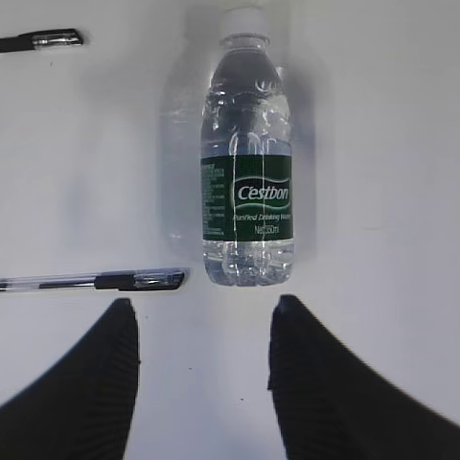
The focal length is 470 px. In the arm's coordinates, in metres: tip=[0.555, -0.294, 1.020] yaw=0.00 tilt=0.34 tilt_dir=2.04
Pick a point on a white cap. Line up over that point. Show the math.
White cap: pixel (244, 19)
Going straight down, the gripper lands at: (238, 218)
Offset right in the image ≈ 0.001 m
Offset up in the image ≈ 0.123 m
Image right, in the arm's axes = (cos(yaw), sin(yaw)) = (cos(0.00), sin(0.00)) = (1.000, 0.000)
Image up, in the arm's axes = (-sin(yaw), cos(yaw)) = (0.000, 1.000)
Move = offset right * image right + offset up * image up = 0.001 * (1.000, 0.000) + 0.123 * (0.000, 1.000) = (0.001, 0.123) m
Target = tip + move = (0.555, -0.294) + (0.001, 0.123) = (0.556, -0.171) m
Distance to move = sqrt(0.001^2 + 0.123^2) = 0.123 m
Lined up already (within 0.02 m)? 0.123 >= 0.02, so no
